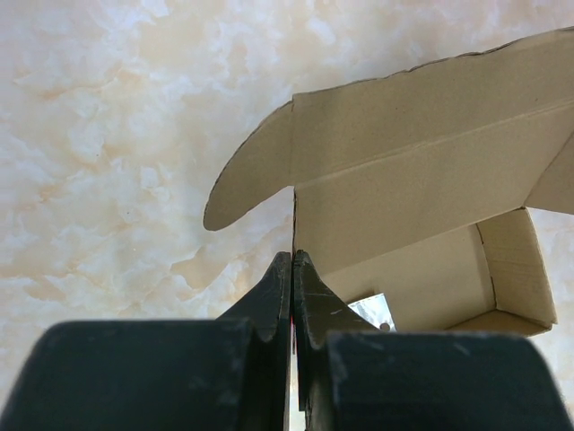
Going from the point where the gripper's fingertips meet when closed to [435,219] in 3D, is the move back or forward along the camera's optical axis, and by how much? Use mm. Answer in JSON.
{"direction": "forward", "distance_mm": 49}

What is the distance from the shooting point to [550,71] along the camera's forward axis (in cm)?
14.4

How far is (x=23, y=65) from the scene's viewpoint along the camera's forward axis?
25.4cm

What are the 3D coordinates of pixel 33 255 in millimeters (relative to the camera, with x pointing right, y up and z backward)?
(-191, -29, -256)

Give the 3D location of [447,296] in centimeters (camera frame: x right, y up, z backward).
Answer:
(12.8, -6.6, -28.6)

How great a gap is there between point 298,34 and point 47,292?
275mm

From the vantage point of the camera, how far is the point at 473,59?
128mm

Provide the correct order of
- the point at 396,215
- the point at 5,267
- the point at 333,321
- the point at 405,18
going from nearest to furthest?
the point at 333,321, the point at 396,215, the point at 5,267, the point at 405,18

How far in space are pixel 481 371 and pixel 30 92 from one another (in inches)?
12.74

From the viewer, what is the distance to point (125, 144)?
0.263m

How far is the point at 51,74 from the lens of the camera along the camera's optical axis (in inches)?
10.10

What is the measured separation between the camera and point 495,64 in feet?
0.433

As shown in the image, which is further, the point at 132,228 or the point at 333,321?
the point at 132,228

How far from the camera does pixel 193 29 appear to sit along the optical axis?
268 mm

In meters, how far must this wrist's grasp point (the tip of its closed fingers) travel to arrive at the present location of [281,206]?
0.132

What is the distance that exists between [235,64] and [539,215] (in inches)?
11.37

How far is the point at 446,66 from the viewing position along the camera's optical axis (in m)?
0.126

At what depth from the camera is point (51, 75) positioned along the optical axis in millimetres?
256

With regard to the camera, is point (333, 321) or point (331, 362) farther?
point (333, 321)

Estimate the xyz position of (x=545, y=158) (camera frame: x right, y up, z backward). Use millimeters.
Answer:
(141, 32, -192)

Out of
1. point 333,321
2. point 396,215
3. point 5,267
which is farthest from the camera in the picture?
point 5,267

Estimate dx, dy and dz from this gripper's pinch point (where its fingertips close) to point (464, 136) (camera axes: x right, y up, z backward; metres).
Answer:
(0.077, 0.055, -0.007)

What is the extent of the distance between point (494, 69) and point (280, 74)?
0.176 meters

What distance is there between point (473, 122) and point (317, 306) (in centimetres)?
11.5

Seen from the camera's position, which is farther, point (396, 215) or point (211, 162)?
point (211, 162)

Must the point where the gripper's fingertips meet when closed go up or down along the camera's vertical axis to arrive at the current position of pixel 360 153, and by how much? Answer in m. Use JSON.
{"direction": "up", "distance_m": 0.045}

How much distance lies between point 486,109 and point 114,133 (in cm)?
24.6
